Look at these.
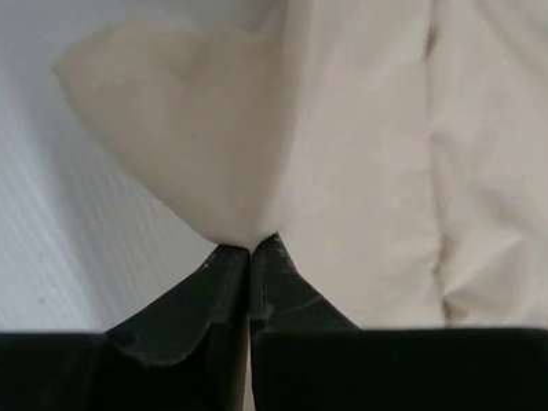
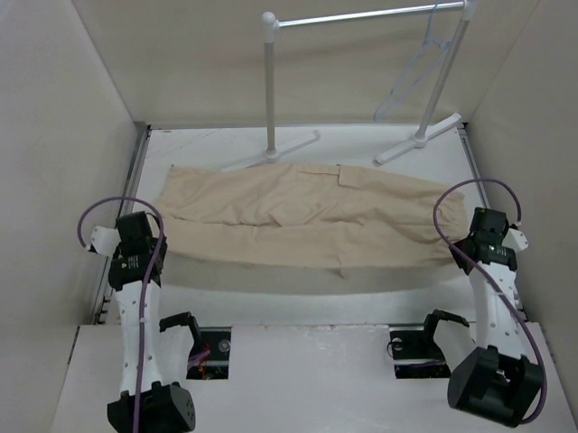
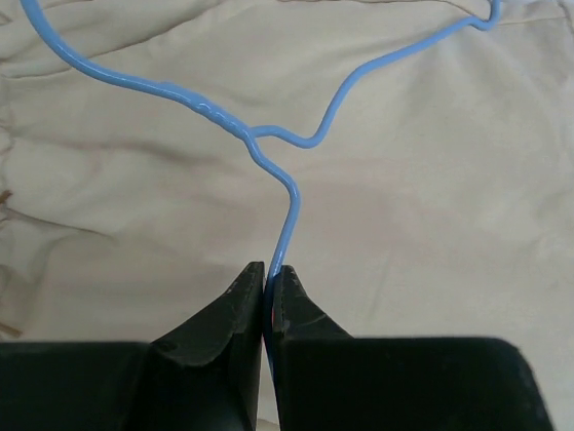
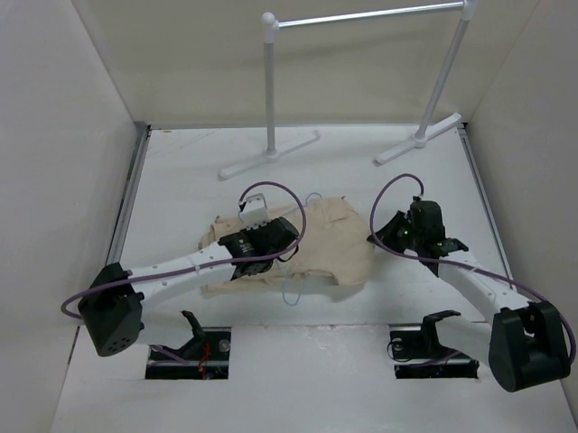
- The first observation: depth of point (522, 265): 363mm
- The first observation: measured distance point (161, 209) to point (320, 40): 114mm
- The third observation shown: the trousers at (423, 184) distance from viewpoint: 256mm
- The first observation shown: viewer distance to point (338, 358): 34mm
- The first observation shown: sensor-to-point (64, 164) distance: 245mm
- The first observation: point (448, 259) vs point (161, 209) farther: Point (448, 259)
